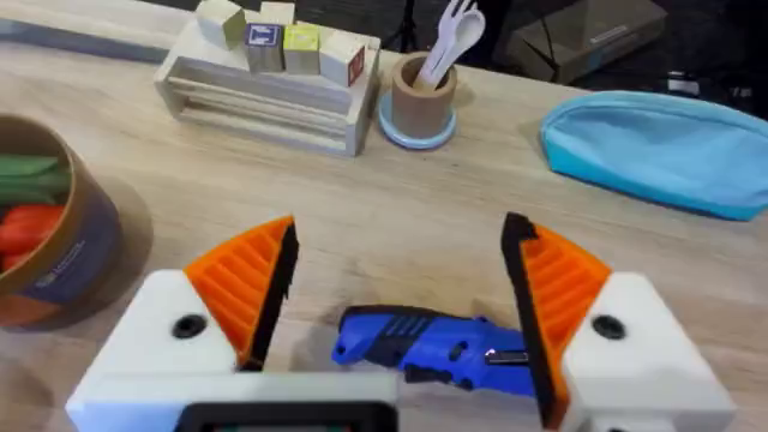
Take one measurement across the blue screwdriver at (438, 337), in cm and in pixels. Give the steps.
Physical size ≈ 4.7 cm
Edge pixels: (433, 380), (442, 314)
Size in the image = √((442 − 433)² + (380 − 314)²) = 67 px
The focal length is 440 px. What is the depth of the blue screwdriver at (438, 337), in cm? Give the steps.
Depth = focal length × physical size / size in the image = 440 × 4.7 / 67 = 30.9 cm
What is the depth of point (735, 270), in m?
0.408
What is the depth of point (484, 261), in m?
0.390
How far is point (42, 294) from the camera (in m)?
0.288
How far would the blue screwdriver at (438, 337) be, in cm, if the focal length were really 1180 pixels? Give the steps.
Depth = focal length × physical size / size in the image = 1180 × 4.7 / 67 = 82.8 cm
